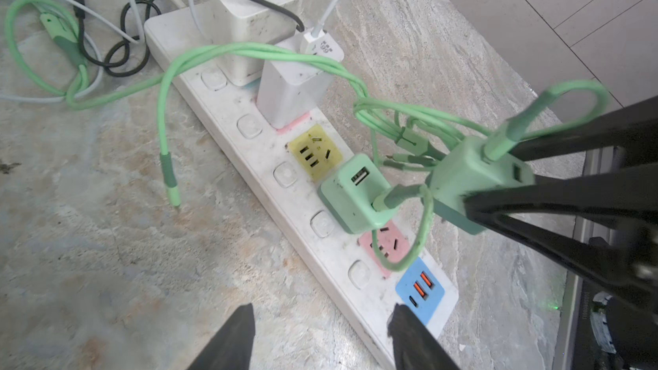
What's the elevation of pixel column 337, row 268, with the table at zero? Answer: ~31 mm
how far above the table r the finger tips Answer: ~110 mm
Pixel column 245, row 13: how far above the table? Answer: ~89 mm
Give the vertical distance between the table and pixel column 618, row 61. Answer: ~75 mm
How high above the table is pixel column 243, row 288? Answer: ~0 mm
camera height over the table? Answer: ~209 mm
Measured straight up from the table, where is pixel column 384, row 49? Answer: ~0 mm
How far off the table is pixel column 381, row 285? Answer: ~31 mm
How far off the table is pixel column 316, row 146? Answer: ~31 mm
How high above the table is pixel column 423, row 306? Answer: ~33 mm
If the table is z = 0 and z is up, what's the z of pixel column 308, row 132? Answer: ~31 mm
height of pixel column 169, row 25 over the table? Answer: ~30 mm
